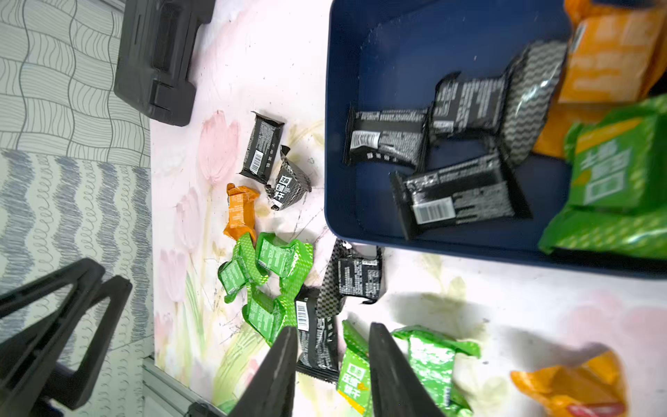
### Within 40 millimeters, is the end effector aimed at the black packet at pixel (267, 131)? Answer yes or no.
no

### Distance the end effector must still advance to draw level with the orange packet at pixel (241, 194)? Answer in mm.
around 216 millimeters

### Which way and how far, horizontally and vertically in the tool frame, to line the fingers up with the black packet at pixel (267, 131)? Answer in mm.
79 millimeters to the left, 36 millimeters up

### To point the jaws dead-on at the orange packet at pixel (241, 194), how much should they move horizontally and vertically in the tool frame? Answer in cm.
11.8 centimeters to the left, 3.8 centimeters down

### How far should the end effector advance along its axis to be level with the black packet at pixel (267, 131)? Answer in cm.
around 22.8 centimeters

